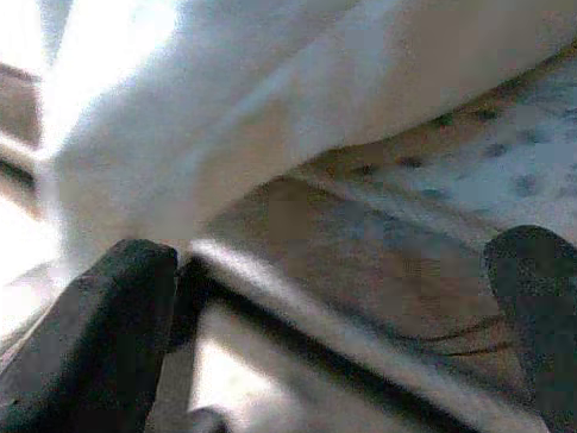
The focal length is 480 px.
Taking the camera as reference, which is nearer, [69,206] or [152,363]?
[152,363]

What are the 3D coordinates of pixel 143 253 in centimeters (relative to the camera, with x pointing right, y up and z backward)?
(-2.6, -0.7, -8.9)

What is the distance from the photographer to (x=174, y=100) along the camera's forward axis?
10.3 centimetres

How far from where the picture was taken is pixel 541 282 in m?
0.077

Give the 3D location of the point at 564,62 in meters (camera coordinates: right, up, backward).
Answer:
(0.096, 0.053, -0.163)

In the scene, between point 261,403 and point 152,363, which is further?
point 261,403

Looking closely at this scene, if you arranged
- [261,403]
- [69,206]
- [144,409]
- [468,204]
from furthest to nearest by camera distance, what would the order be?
[261,403]
[468,204]
[69,206]
[144,409]

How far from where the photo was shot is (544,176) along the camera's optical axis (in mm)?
143

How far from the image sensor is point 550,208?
0.449 ft

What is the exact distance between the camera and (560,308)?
73 mm

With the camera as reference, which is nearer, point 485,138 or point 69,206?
point 69,206

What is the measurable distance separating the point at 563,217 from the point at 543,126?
3.5cm

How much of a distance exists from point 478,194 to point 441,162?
0.017 meters

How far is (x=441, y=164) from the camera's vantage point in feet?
0.512

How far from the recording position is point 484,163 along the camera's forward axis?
0.152 meters

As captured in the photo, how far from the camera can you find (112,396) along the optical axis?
0.071 m

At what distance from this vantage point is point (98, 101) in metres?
0.101

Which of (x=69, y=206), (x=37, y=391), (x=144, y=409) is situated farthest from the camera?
(x=69, y=206)

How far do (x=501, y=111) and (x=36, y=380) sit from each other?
15.5 cm

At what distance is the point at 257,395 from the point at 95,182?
1.784 ft

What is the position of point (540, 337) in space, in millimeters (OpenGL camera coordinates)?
(43, -21, -82)

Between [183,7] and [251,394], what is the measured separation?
0.574m
